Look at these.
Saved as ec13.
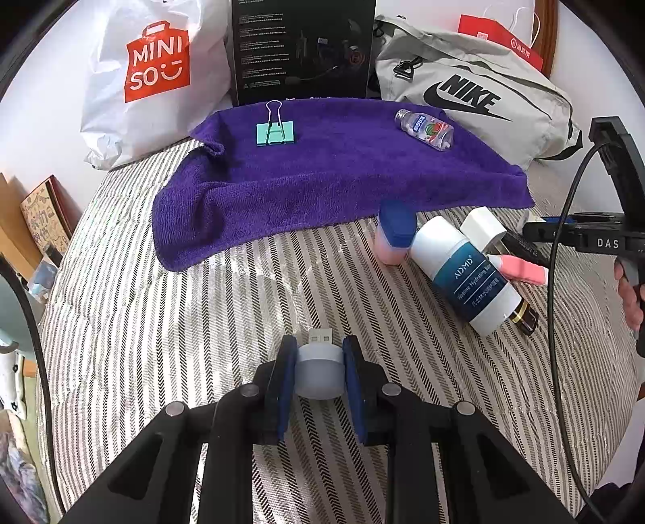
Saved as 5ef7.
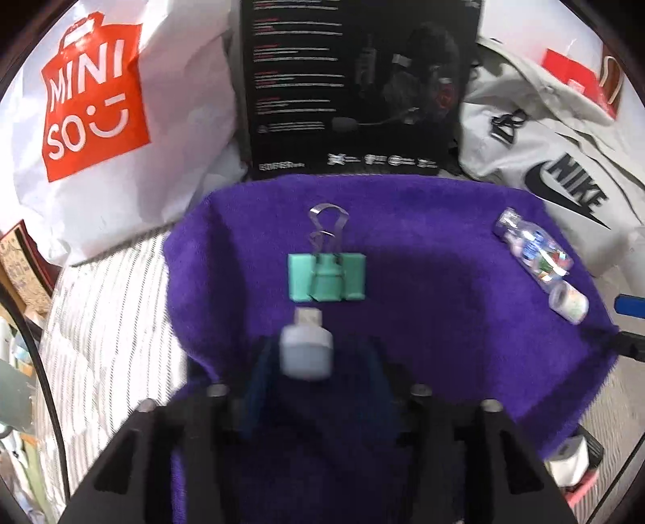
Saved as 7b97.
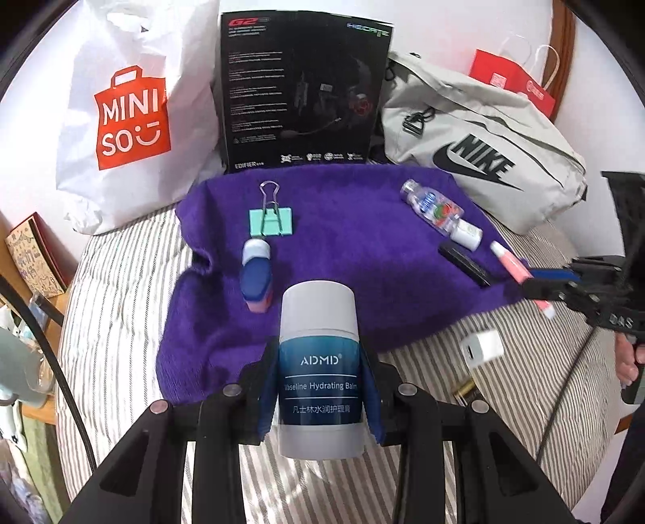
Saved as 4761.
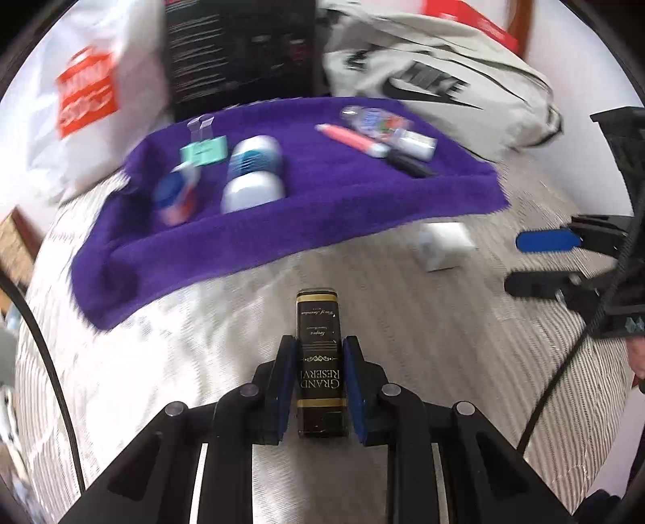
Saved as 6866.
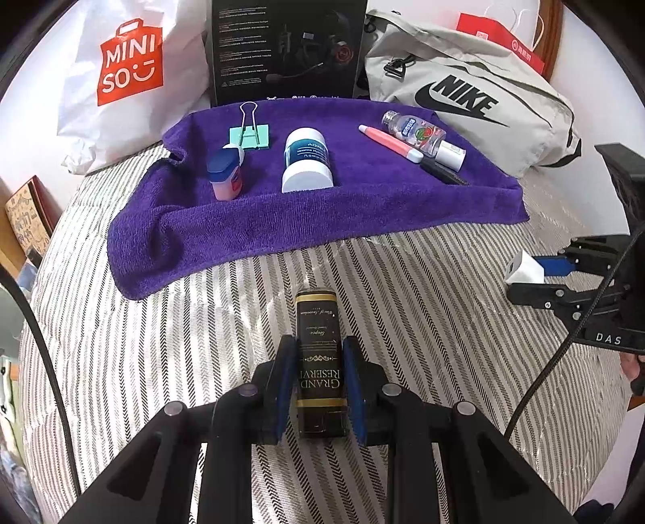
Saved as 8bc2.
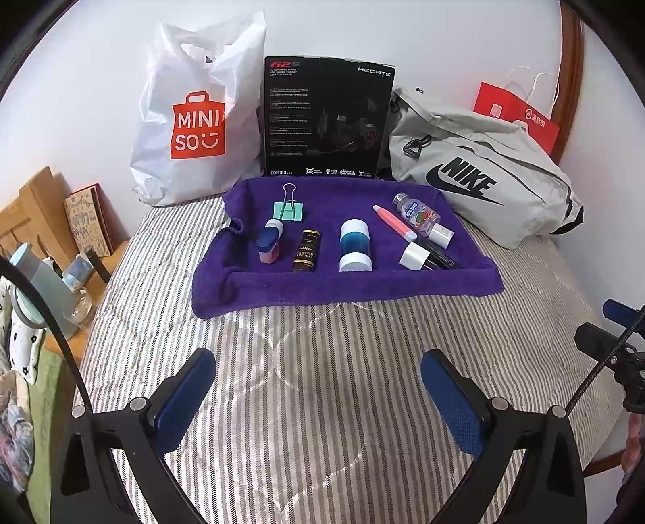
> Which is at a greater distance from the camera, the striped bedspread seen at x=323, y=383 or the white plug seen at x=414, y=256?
The white plug
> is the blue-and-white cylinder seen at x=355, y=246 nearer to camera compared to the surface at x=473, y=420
No
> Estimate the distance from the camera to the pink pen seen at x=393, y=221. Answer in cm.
34.4cm
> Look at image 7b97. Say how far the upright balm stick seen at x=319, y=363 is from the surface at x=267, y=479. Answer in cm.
11.5cm
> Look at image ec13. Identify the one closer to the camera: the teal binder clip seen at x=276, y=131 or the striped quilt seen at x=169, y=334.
The striped quilt
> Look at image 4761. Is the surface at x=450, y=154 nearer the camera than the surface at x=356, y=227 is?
No
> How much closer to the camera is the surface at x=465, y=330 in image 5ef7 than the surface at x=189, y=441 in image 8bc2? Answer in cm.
2.4cm
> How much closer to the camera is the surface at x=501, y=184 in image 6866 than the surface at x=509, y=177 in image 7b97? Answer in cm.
5.5cm
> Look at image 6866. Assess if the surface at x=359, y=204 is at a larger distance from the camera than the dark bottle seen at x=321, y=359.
Yes
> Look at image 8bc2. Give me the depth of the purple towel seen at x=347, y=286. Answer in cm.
24.9cm
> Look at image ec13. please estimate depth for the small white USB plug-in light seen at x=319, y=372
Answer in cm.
9.9cm
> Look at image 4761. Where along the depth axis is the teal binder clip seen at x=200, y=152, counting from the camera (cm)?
20.7cm
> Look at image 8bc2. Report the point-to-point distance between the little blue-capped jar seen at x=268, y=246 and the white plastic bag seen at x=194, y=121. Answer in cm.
22.1cm
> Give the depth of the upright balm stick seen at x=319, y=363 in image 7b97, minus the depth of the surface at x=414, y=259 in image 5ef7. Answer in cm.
-7.7cm
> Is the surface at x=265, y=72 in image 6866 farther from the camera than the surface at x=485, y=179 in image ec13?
Yes
